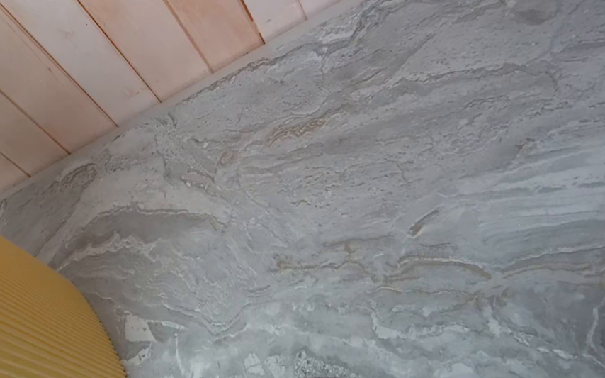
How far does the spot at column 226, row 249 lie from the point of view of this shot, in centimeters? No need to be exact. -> Estimated at 40 centimeters.
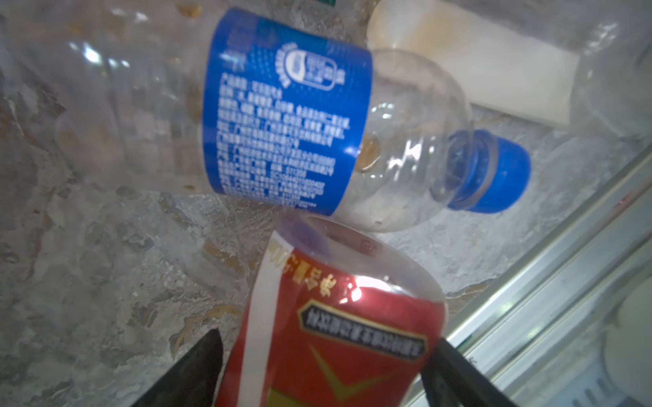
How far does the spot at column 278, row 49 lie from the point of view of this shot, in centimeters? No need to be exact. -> Estimated at 6 centimeters.
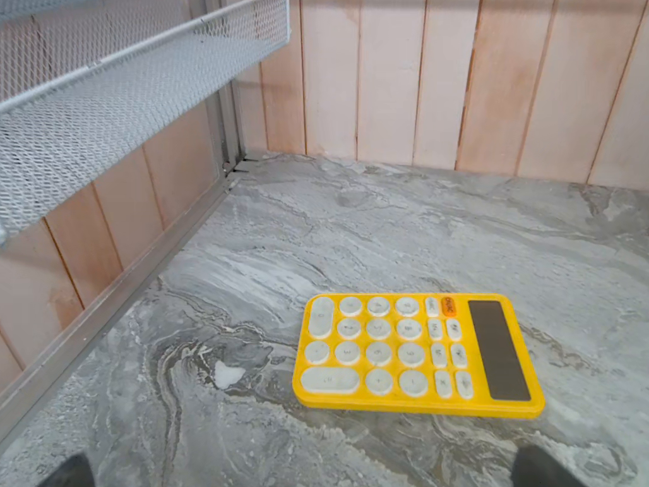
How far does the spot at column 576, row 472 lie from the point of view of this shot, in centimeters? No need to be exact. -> Estimated at 22 centimeters.
